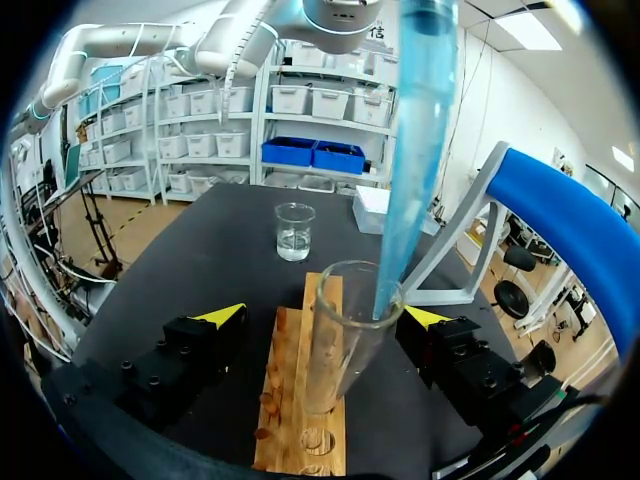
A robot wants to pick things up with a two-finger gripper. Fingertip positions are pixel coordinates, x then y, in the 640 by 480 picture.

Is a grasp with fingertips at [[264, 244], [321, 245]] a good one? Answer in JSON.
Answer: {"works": false, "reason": "slips"}

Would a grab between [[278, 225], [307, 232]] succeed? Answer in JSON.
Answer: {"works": false, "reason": "too_narrow"}

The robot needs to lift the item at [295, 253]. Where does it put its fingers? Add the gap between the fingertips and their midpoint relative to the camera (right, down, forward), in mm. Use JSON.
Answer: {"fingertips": [[268, 226], [319, 229]], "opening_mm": 87, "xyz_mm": [-51, -10, 353]}

